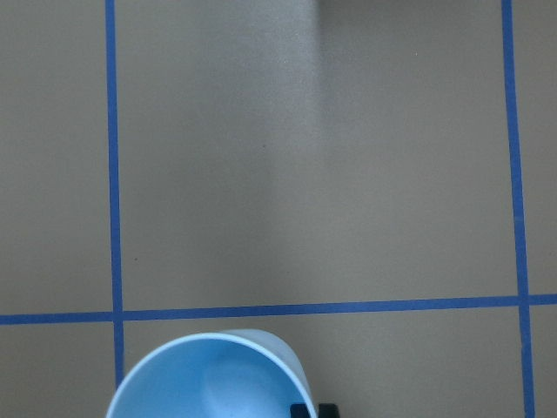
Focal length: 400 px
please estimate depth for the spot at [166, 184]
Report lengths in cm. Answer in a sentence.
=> It's roughly 40.7 cm from the lens.
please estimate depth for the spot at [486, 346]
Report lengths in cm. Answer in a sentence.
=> It's roughly 38.9 cm from the lens.
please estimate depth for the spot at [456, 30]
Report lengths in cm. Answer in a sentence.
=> It's roughly 39.7 cm from the lens.
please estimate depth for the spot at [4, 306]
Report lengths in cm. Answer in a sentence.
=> It's roughly 41.2 cm from the lens.
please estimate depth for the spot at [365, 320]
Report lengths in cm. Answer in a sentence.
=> It's roughly 39.5 cm from the lens.
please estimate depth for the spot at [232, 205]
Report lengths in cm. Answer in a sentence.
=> It's roughly 40.4 cm from the lens.
